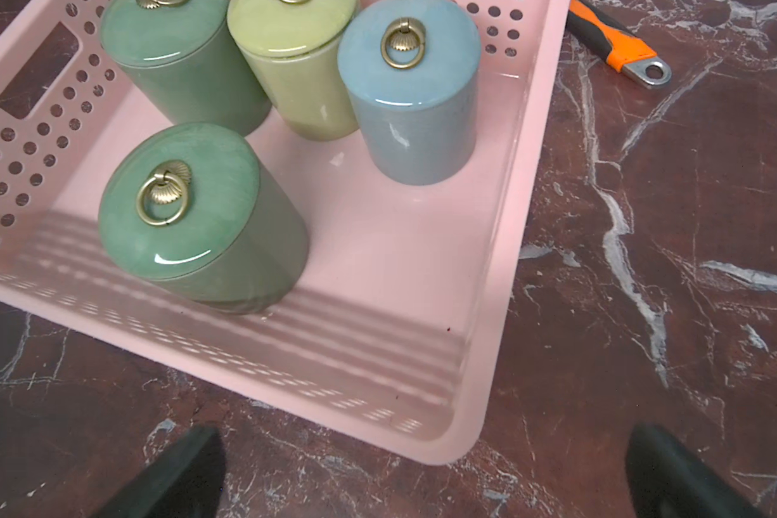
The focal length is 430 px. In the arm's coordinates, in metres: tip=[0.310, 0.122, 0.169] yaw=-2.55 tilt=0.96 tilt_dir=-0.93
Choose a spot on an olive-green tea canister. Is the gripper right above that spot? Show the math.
Olive-green tea canister: pixel (202, 228)
Where the gripper would land: (435, 449)
Gap right in the picture ≈ -0.106 m
Gap up in the picture ≈ 0.082 m
Picture right, in the arm's axes = (cos(yaw), sin(yaw)) = (cos(-2.55), sin(-2.55)) = (-0.830, -0.558)
Picture up, in the arm's axes = (-sin(yaw), cos(yaw)) = (0.558, -0.830)
Move = gap right × picture right + gap up × picture up = -0.106 × (-0.830, -0.558) + 0.082 × (0.558, -0.830) = (0.134, -0.009) m
Target = tip + move = (0.310, 0.122) + (0.134, -0.009) = (0.444, 0.113) m
Distance to move = √(0.134² + (-0.009)²) = 0.134 m
Lined up (within 0.02 m)? 0.134 ≥ 0.02, so no
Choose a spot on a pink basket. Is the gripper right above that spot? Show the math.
Pink basket: pixel (371, 355)
Where the gripper would land: (435, 449)
Gap right in the picture ≈ -0.040 m
Gap up in the picture ≈ 0.046 m
Picture right, in the arm's axes = (cos(yaw), sin(yaw)) = (cos(-2.55), sin(-2.55)) = (-0.830, -0.558)
Picture up, in the arm's axes = (-sin(yaw), cos(yaw)) = (0.558, -0.830)
Move = gap right × picture right + gap up × picture up = -0.040 × (-0.830, -0.558) + 0.046 × (0.558, -0.830) = (0.059, -0.016) m
Target = tip + move = (0.310, 0.122) + (0.059, -0.016) = (0.369, 0.106) m
Distance to move = √(0.059² + (-0.016)²) = 0.061 m
Lined up (within 0.02 m)? 0.061 ≥ 0.02, so no
